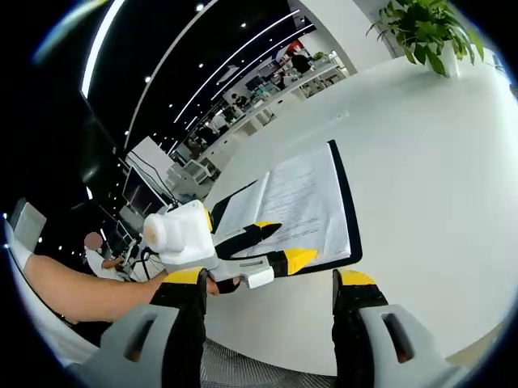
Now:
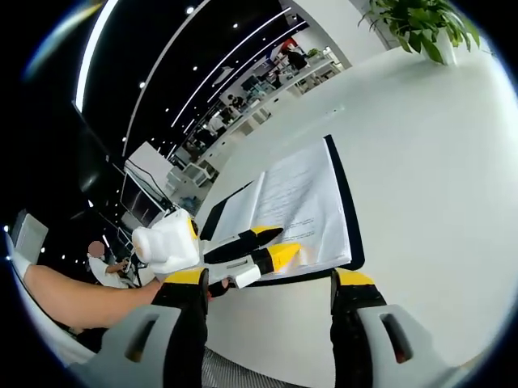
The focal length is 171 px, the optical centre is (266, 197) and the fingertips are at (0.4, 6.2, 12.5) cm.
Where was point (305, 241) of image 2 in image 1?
[309, 237]
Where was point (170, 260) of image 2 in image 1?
[185, 250]
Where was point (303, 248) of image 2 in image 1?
[307, 244]
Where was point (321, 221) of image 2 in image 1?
[325, 219]
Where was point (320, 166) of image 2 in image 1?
[323, 169]
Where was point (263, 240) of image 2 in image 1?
[267, 233]
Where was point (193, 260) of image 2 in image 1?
[209, 252]
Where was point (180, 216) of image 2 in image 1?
[198, 206]
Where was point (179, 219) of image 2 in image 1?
[197, 208]
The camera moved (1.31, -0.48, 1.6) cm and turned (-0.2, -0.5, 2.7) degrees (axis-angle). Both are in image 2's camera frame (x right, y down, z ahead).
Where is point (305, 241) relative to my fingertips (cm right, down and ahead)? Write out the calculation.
Match in image 1: (309, 237)
Lens distortion: small
With the camera's turn undone = (309, 237) rotated by (0.2, 0.5, -2.7) degrees = (312, 234)
Parallax in x = 312 - 305 = 7 px, too small to triangulate
Depth ≈ 21.7 cm
Right of the camera ≈ 5.2 cm
Down from the camera ≈ 5.7 cm
From the fingertips = (right, down, depth) - fingertips = (5.2, 5.7, 21.7) - (0.4, 6.2, 12.5) = (4.8, -0.5, 9.2) cm
Between the fingers? no
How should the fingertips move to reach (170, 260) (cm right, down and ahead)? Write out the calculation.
Match in image 1: (185, 250)
Lens distortion: too large to triangulate
Depth ≈ 14.5 cm
Right of the camera ≈ -9.7 cm
Down from the camera ≈ 6.4 cm
From the fingertips = (right, down, depth) - fingertips = (-9.7, 6.4, 14.5) - (0.4, 6.2, 12.5) = (-10.1, 0.2, 2.0) cm
Between the fingers? no
